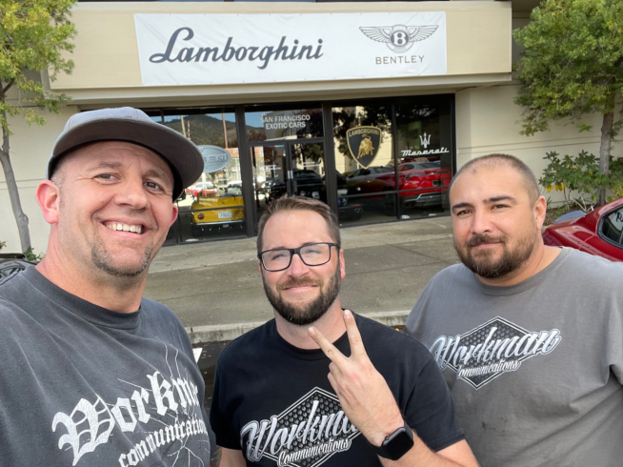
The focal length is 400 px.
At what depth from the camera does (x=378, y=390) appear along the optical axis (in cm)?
119

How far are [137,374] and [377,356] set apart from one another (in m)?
0.84

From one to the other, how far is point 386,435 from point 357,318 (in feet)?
1.87

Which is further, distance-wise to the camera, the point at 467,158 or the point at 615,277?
the point at 467,158

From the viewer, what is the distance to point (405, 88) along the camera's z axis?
10834 mm

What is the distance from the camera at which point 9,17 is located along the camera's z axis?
589 centimetres

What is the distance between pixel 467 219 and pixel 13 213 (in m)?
10.0

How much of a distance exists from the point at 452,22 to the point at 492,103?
279 centimetres

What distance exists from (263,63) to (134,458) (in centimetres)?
922

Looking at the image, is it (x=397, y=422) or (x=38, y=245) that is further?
(x=38, y=245)

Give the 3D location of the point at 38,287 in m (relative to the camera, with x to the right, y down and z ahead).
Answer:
(-0.76, 0.15, 1.07)

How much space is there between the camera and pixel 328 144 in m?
11.3

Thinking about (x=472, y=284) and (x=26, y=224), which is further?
(x=26, y=224)

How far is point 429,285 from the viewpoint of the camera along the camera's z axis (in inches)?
81.9

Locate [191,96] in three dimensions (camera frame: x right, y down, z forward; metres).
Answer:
(-2.83, -3.22, 9.26)

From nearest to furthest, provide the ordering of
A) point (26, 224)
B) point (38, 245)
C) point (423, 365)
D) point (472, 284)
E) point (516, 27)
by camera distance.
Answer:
point (423, 365) < point (472, 284) < point (26, 224) < point (38, 245) < point (516, 27)

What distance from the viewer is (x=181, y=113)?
10.2 m

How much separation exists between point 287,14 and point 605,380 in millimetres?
9467

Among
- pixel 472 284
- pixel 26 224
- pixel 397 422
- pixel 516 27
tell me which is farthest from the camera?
pixel 516 27

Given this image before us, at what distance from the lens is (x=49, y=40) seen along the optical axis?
21.6 ft

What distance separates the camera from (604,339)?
1507mm

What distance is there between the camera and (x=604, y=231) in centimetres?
381

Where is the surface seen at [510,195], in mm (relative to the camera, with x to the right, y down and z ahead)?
(843, -160, 1741)
